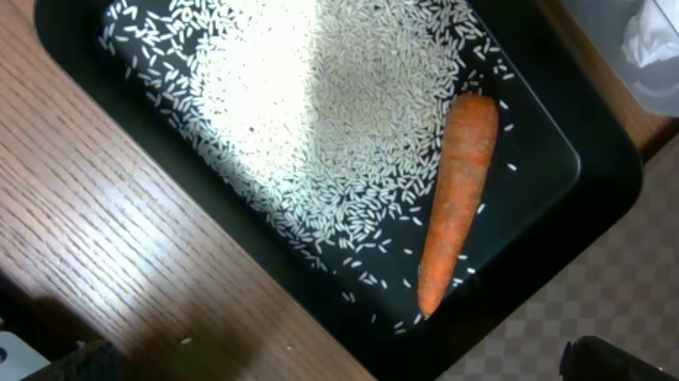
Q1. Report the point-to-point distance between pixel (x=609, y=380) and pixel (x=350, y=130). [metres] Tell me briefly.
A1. Around 0.202 m.

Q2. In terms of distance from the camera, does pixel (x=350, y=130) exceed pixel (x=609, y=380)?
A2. Yep.

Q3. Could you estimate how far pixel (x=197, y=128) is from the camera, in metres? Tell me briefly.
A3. Around 0.255 m.

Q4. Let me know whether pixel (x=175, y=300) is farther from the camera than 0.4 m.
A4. Nope.

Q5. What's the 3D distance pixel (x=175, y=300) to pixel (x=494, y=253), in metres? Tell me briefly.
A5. Roughly 0.194 m.

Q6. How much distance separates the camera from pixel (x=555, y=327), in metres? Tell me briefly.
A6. 0.307 m, roughly.

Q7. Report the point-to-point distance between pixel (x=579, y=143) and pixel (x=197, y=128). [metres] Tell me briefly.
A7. The distance is about 0.220 m.

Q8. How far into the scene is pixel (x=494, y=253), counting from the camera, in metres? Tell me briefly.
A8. I'd estimate 0.293 m.

